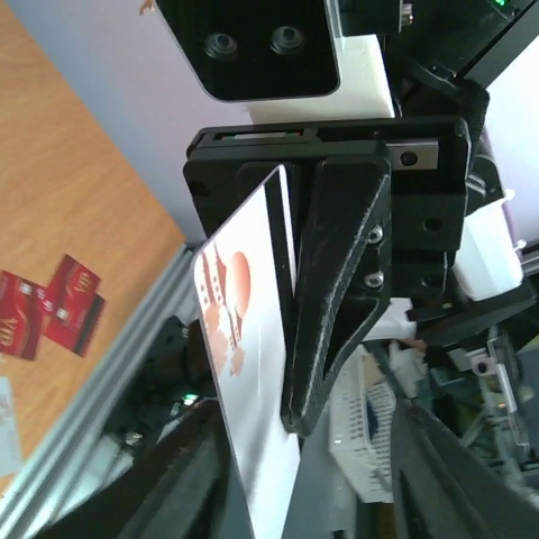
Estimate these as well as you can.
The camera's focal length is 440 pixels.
**Would the red card near (72, 286) make it through a 3 in-wide passage?**
Yes

**Could you figure out which of the red card near (72, 286) and the white credit card near (241, 268) is farther away?**
The red card

